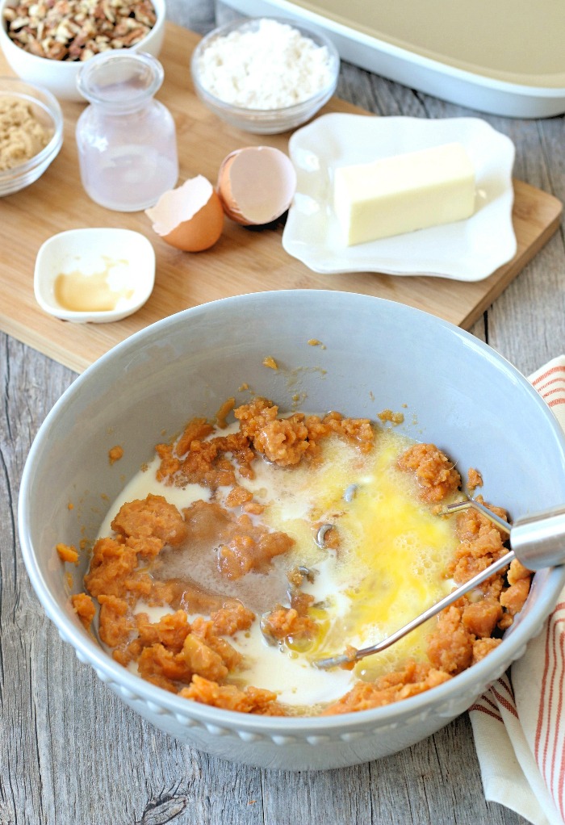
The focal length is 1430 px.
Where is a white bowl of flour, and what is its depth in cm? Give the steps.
Position in the image: (264, 73)
Opposite edges: (191, 70), (336, 75)
Size in pixels = √((336 − 191)² + (75 − 70)²) = 145 px
Physical size ≈ 10.2 cm
Depth = focal length × physical size ÷ size in pixels = 1430 × 10.2 ÷ 145 = 100.6 cm
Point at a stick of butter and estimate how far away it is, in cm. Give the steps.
Position in the image: (404, 192)
Opposite edges: (335, 211), (474, 174)
Size in pixels = √((474 − 335)² + (211 − 174)²) = 144 px
Physical size ≈ 9.3 cm
Depth = focal length × physical size ÷ size in pixels = 1430 × 9.3 ÷ 144 = 92.4 cm
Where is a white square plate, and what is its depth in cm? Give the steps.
Position in the image: (411, 248)
Opposite edges: (297, 186), (512, 211)
Size in pixels = √((512 − 297)² + (211 − 186)²) = 216 px
Physical size ≈ 14.3 cm
Depth = focal length × physical size ÷ size in pixels = 1430 × 14.3 ÷ 216 = 94.7 cm
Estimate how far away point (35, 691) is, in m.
0.78
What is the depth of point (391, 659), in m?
0.74
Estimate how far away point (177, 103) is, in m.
1.03
